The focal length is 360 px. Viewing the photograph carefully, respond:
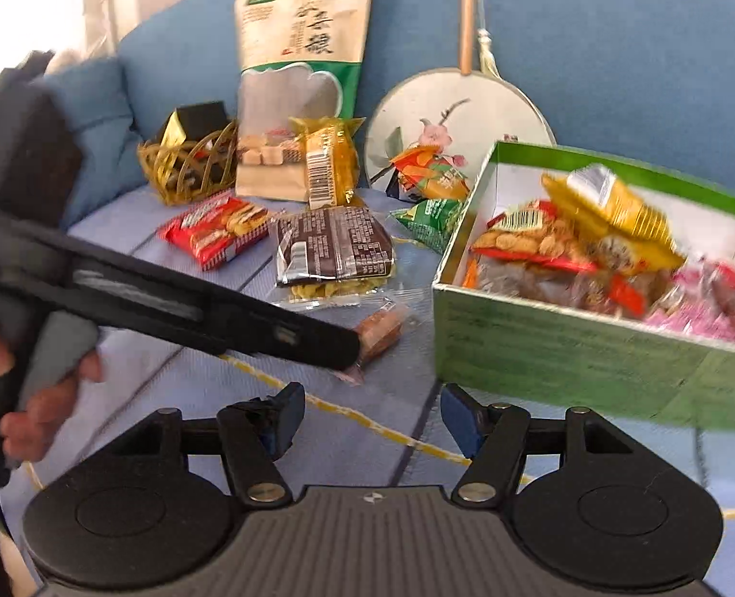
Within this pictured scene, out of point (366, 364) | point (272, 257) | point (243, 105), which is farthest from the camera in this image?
point (243, 105)

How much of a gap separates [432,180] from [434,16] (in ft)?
0.594

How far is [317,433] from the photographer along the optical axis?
0.171 metres

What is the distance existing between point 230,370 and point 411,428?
0.113 metres

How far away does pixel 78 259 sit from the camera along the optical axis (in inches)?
2.69

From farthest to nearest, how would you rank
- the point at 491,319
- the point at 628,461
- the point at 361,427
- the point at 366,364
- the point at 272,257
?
the point at 272,257
the point at 366,364
the point at 361,427
the point at 491,319
the point at 628,461

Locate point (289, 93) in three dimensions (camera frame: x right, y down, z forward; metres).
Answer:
(-0.079, -0.206, 0.312)

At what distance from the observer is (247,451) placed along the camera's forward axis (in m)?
0.069

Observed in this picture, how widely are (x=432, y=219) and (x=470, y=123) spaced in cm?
12.3

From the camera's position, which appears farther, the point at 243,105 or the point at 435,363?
the point at 243,105

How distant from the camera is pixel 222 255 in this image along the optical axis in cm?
28.0

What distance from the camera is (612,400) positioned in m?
0.144

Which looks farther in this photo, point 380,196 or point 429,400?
point 380,196

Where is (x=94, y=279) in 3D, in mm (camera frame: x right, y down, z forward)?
(-68, -5, 70)

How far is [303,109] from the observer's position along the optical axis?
31.8 centimetres

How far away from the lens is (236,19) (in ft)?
1.054

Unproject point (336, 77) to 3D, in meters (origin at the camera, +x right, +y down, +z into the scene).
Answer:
(-0.031, -0.216, 0.302)

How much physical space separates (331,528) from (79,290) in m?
0.079

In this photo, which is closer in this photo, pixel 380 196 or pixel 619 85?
pixel 619 85

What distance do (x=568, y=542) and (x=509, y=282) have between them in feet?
0.479

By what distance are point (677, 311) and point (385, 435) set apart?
0.167 m

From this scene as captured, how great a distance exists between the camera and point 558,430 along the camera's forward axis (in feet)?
0.255

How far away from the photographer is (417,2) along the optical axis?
270 millimetres
